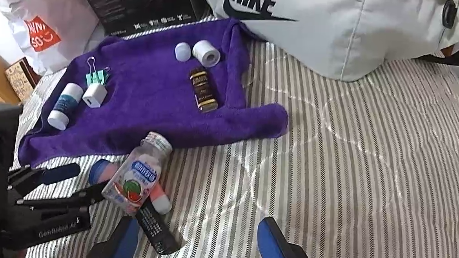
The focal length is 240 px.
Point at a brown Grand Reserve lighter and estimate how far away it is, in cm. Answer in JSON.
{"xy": [204, 97], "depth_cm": 27.8}
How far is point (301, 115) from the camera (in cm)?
24.6
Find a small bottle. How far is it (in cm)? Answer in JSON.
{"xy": [133, 182], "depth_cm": 21.7}
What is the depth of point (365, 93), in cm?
23.5
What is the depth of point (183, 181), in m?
0.247
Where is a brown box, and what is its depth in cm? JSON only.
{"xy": [21, 77], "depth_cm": 71.2}
